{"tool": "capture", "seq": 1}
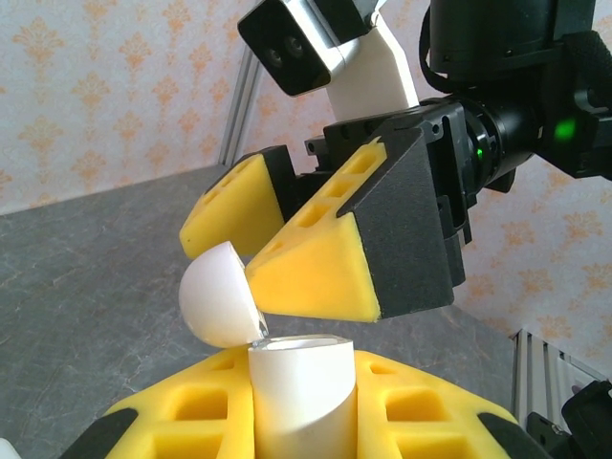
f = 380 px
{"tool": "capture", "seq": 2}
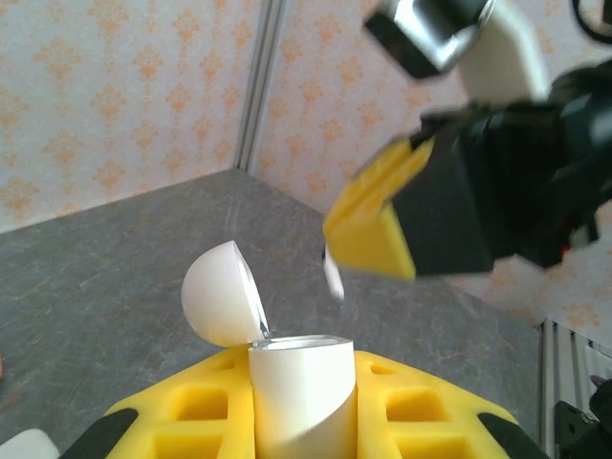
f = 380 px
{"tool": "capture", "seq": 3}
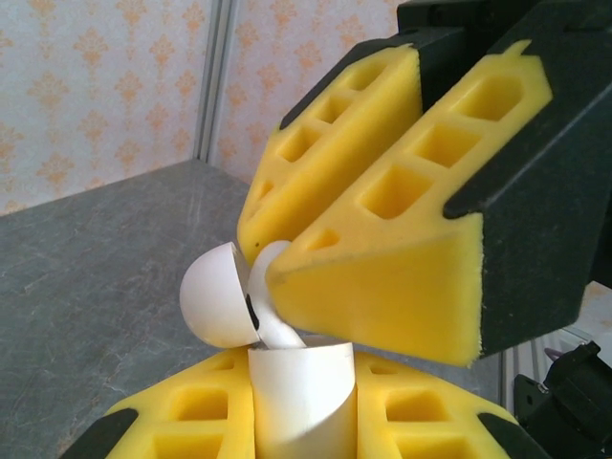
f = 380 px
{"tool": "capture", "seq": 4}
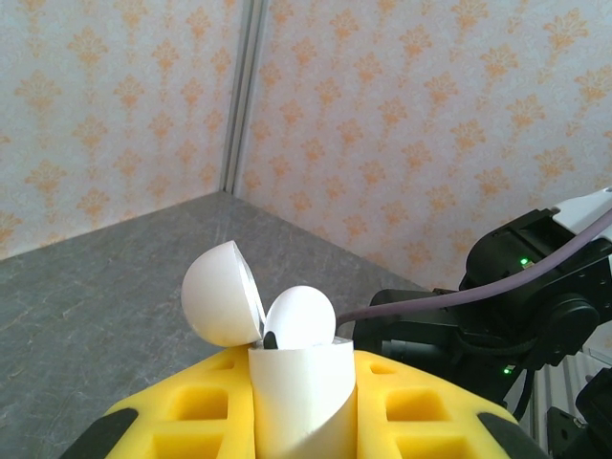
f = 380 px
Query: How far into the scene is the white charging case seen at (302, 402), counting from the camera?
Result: 64 millimeters.
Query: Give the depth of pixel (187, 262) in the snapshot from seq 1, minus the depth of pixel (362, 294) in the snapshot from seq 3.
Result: 490 millimeters.
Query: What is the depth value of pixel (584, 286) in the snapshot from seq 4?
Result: 223 millimeters.
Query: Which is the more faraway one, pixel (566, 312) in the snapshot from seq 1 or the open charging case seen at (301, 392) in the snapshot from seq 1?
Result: Pixel (566, 312) in the snapshot from seq 1.
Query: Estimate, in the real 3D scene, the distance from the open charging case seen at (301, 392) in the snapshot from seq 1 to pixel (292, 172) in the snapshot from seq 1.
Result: 153 millimeters.
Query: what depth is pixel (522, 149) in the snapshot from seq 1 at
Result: 201 millimeters.
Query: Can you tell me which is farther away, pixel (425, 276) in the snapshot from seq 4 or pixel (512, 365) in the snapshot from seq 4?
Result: Pixel (425, 276) in the snapshot from seq 4.
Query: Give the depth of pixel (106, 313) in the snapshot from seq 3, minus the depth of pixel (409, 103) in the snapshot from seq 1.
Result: 279 millimeters.
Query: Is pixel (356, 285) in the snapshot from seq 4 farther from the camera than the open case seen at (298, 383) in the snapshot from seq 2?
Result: Yes.
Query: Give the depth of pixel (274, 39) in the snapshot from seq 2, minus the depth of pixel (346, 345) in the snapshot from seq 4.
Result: 715 millimeters.
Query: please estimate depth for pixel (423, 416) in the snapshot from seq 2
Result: 74 millimeters.
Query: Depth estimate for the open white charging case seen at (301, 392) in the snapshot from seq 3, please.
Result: 64 millimeters.
